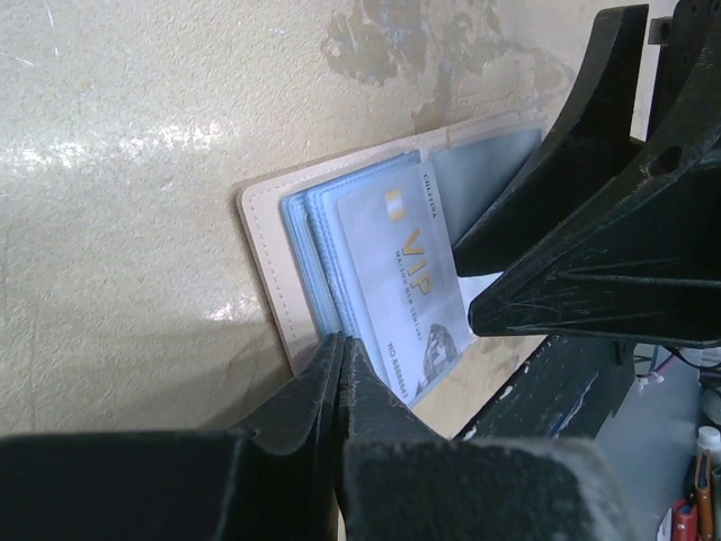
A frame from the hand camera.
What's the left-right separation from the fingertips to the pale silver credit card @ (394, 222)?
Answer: Looks like 1.8 cm to the right.
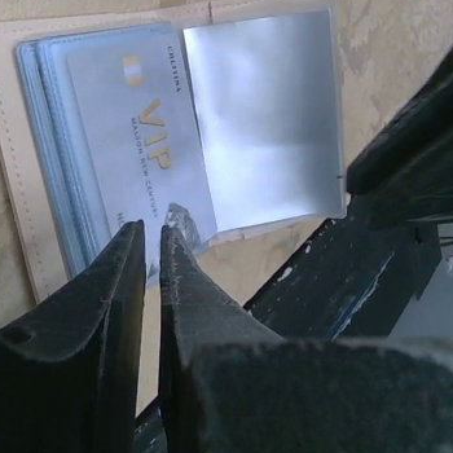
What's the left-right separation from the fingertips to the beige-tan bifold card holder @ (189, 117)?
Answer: Looks like 1.3 cm to the right.
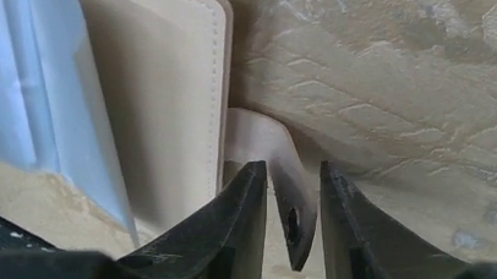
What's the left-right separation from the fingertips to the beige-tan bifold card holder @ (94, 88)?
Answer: Looks like 5.8 cm to the left.
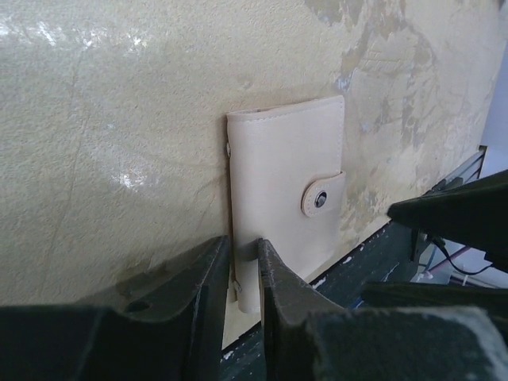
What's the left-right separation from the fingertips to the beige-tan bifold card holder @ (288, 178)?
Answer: Looks like 2.2 cm to the right.
